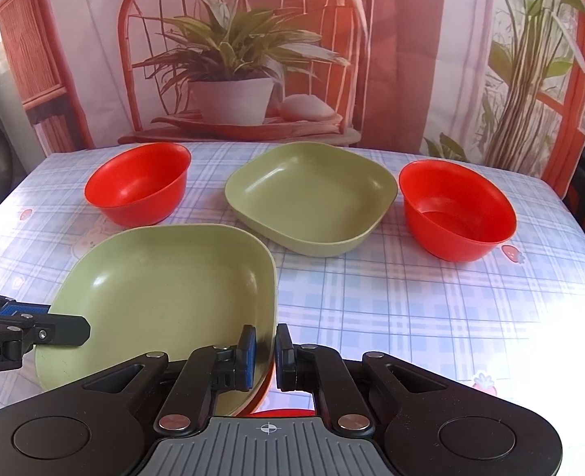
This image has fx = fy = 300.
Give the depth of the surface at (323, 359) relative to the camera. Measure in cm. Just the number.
8.7
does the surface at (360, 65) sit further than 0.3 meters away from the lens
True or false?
True.
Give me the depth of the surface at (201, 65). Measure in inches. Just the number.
17.1
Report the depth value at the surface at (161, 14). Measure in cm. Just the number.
36.1
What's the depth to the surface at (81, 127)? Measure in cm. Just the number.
50.8
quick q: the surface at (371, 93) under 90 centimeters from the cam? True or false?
True.
